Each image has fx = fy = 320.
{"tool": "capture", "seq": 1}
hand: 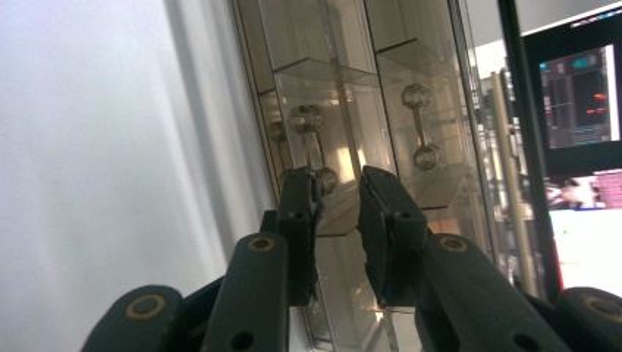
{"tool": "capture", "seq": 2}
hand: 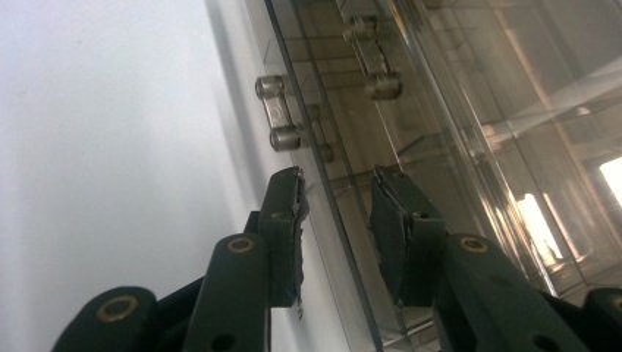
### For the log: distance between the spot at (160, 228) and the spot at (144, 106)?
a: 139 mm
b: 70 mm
b

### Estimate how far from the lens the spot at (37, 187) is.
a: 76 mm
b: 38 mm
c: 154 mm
c

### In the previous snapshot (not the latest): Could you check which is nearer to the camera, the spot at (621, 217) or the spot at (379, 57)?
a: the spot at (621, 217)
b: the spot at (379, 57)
b

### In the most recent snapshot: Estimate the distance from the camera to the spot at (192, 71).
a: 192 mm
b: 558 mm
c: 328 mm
a

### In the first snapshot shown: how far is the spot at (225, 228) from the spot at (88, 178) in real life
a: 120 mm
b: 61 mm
b

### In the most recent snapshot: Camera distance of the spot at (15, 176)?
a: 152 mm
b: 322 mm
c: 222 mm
a

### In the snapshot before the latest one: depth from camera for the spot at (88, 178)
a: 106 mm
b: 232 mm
a

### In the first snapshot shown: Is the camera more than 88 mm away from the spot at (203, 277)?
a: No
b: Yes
b

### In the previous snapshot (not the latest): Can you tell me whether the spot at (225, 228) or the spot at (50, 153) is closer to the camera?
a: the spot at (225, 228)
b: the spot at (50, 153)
b

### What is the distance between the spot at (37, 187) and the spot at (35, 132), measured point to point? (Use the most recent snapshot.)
29 mm

